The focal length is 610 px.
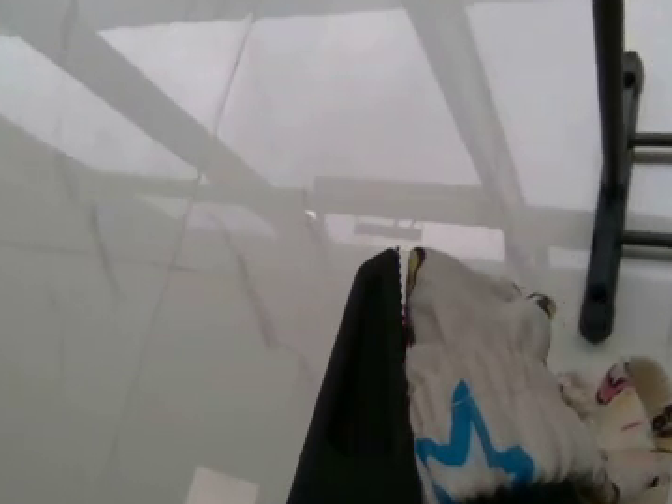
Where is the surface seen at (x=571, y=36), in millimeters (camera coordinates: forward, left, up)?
(957, -368, 335)

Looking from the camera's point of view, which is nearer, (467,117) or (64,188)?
(467,117)

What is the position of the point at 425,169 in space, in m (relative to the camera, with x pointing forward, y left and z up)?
(0.977, -0.143, 0.130)

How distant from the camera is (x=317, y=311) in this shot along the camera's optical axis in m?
0.963

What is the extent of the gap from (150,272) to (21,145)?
1.762ft

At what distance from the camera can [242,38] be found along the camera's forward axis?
1.241 metres

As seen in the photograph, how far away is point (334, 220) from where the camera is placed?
3.313 ft

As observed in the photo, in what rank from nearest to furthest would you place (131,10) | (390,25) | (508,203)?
(508,203) → (390,25) → (131,10)

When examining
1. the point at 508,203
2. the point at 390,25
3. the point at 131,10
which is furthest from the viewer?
the point at 131,10

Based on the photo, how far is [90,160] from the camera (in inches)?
50.86

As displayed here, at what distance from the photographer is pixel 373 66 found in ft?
3.572

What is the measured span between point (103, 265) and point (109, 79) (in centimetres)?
44.2

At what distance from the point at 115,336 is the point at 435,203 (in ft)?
2.040

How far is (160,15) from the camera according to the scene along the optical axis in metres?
1.363

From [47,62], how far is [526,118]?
1130 millimetres

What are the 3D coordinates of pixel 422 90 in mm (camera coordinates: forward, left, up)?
(1032, -144, 269)

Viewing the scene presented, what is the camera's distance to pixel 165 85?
1.281 m

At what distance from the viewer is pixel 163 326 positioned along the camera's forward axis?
3.514 feet

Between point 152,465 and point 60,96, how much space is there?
0.879 m

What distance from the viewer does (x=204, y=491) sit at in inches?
36.40

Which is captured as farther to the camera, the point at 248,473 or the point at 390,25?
the point at 390,25

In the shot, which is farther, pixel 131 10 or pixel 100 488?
pixel 131 10

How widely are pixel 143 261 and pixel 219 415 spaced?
346 millimetres
